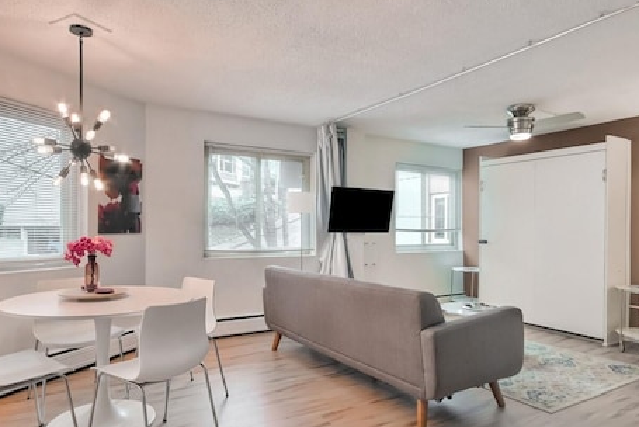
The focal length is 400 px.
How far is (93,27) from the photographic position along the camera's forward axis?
103 inches

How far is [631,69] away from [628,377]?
100 inches

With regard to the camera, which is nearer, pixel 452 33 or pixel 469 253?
pixel 452 33

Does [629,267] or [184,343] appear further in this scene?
[629,267]

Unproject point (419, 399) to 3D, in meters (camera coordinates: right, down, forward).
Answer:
(0.62, 1.17, 2.54)

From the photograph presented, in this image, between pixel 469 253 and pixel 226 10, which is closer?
pixel 226 10

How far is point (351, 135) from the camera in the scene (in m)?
5.66

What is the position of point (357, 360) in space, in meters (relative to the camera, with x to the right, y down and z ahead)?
(0.28, 1.11, 3.04)

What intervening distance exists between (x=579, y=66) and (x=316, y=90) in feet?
7.24

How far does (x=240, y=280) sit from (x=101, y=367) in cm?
261

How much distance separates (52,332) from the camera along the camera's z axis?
2.65 metres

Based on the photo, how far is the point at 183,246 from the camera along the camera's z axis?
440cm

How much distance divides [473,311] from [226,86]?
3192 millimetres

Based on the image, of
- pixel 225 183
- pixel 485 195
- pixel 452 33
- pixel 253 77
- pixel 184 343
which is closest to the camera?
pixel 184 343

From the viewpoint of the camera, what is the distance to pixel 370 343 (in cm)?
290

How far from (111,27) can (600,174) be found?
482cm

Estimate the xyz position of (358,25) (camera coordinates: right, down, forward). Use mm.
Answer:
(248, -1227, 2706)

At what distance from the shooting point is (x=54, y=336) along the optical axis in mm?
2609

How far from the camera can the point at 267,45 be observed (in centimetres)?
296

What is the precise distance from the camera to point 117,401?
2.69m

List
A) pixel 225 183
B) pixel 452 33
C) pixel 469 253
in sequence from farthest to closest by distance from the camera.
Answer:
pixel 469 253 > pixel 225 183 > pixel 452 33

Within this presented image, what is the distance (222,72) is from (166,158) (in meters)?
1.38

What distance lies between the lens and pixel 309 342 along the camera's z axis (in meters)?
3.57
